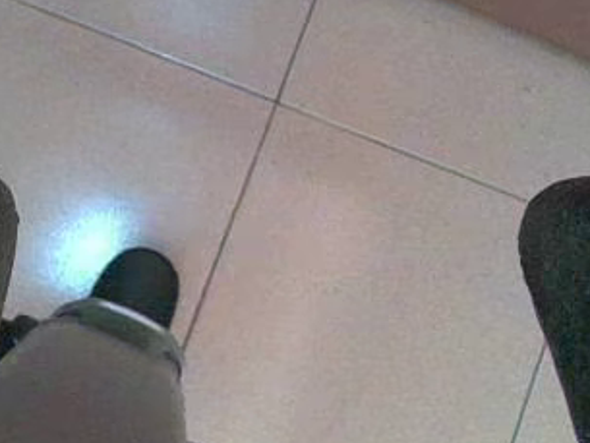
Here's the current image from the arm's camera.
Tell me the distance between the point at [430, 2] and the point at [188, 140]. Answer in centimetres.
I get 25.1 centimetres.
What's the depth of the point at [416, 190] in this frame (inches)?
It's roughly 27.6 inches from the lens.
